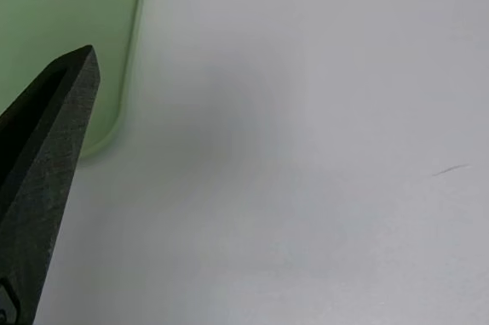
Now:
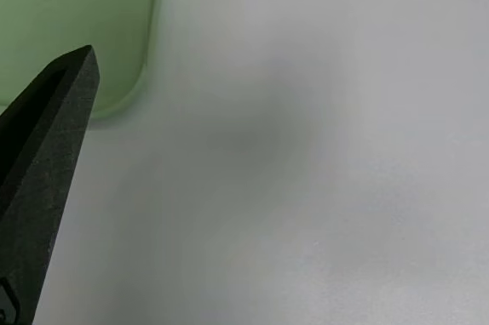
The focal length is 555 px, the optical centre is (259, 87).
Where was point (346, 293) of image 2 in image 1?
[294, 311]
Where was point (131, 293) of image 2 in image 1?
[104, 314]
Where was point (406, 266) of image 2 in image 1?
[345, 287]
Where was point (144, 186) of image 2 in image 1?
[117, 218]
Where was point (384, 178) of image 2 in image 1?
[327, 211]
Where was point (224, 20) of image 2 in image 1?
[191, 71]
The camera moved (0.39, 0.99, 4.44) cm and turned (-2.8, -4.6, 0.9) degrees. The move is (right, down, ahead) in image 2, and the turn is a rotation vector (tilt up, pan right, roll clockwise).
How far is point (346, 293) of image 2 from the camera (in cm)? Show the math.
Match in image 1: (294, 311)
Lens distortion: small
With the camera's turn undone = (294, 311) rotated by (2.8, 4.6, -0.9) degrees = (341, 281)
Parallax in y = 281 - 293 = -12 px
Pixels from centre = 281 - 87 = 194 px
Depth = (focal length × move down - pixels from centre × move ahead) / parallax = (555 × 0.99 - 194 × 4.44) / (-12) = (549.45 - 861.36) / (-12) = -311.91 / (-12) = 26.0 cm
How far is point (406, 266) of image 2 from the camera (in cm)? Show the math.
Match in image 1: (345, 287)
Lens distortion: small
With the camera's turn undone = (345, 287) rotated by (2.8, 4.6, -0.9) degrees = (392, 258)
Parallax in x = 392 - 406 = -14 px
Pixels from centre = 392 - 259 = 133 px
Depth = (focal length × move right - pixels from centre × move ahead) / parallax = (555 × 0.39 - 133 × 4.44) / (-14) = (216.45 - 590.52) / (-14) = -374.07 / (-14) = 26.7 cm
